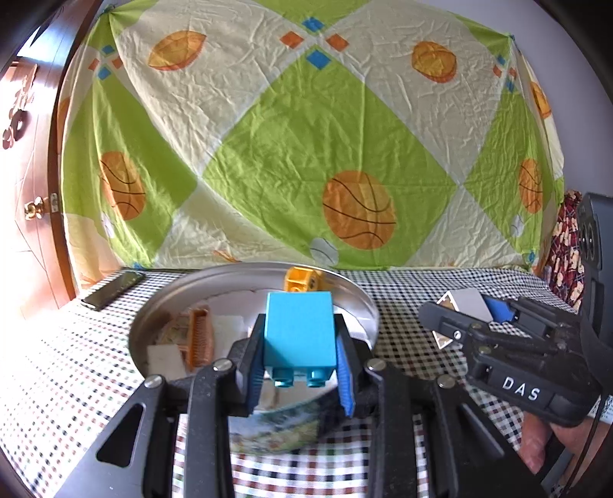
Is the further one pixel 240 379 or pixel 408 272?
pixel 408 272

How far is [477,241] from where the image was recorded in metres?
0.460

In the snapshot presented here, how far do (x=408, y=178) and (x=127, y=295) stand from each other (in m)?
0.599

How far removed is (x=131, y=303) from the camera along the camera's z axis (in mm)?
337

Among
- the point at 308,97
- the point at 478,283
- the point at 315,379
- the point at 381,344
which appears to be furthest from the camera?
the point at 478,283

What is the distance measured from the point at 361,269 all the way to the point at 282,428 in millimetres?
414

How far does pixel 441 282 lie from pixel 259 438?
0.463 meters

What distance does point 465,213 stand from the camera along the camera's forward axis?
0.438 metres

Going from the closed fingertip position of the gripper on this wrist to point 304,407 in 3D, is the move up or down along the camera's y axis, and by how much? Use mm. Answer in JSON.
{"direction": "down", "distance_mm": 56}

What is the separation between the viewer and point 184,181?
41.8 cm

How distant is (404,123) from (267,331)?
460mm

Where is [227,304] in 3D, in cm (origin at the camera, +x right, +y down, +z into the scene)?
(-10.8, 6.4, 33.5)

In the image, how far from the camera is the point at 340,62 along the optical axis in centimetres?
32.2

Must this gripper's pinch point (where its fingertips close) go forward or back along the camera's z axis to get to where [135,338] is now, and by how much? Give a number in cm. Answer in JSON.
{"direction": "forward", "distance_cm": 5.5}

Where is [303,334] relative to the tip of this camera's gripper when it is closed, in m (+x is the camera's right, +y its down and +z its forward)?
(0.002, -0.003, -0.031)

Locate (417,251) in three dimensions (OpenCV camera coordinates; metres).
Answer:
(0.265, -0.023, 0.482)

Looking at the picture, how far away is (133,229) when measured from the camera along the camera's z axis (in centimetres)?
41.3

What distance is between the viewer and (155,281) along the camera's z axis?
0.427 m

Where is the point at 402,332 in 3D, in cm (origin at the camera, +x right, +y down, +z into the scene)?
(14.3, 9.9, 29.5)

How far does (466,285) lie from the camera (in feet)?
1.373

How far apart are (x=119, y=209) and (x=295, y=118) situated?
0.415 m

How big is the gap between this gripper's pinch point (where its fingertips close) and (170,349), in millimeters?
160

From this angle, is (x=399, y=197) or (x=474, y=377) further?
(x=399, y=197)

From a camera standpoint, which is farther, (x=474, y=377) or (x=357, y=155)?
(x=357, y=155)

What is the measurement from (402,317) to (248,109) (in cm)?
44.3

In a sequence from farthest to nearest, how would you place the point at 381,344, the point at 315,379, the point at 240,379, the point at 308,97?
the point at 308,97, the point at 381,344, the point at 315,379, the point at 240,379

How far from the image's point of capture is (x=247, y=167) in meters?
0.399
